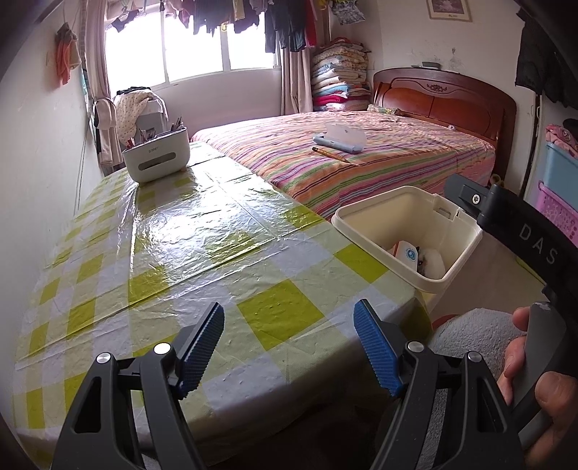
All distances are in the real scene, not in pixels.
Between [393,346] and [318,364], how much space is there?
8.5 centimetres

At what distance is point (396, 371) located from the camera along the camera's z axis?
65 millimetres

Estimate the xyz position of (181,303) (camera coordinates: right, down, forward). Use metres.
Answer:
(-0.106, 0.057, 0.196)

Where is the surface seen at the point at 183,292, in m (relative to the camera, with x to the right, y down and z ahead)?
(-0.109, 0.049, 0.207)

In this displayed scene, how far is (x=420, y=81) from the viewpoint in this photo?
5.023 feet

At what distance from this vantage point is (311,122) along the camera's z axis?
110.2cm

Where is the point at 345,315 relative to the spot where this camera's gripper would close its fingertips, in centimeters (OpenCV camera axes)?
(4.7, 2.4, 4.5)

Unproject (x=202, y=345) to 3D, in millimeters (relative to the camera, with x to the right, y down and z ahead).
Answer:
(-38, 44, 85)

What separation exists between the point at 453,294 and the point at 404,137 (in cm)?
67.7

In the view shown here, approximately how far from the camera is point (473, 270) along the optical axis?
75.9cm

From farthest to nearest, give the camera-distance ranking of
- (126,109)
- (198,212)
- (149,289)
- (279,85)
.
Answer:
(279,85), (126,109), (198,212), (149,289)

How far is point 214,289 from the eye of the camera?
0.210 metres

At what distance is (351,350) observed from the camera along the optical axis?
0.155 m

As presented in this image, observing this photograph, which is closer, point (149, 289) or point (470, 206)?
point (470, 206)

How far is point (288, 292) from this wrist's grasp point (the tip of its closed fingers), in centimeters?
7.1

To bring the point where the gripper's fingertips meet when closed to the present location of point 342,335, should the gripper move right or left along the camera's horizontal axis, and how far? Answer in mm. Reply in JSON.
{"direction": "right", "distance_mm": 42}

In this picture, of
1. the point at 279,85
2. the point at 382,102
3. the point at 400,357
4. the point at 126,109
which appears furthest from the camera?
the point at 279,85

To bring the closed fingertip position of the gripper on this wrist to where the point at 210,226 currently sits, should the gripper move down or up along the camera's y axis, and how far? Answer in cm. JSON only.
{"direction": "up", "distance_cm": 6.2}

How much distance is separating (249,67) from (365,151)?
2.768 m

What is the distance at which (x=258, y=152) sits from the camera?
621 mm

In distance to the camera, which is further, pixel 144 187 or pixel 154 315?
pixel 144 187

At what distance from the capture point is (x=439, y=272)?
0.311m

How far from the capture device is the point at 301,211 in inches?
12.53

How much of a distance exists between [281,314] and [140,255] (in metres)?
0.226

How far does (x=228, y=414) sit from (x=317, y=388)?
7.0cm

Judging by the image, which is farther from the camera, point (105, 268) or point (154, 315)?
point (105, 268)

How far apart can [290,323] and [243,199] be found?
0.253m
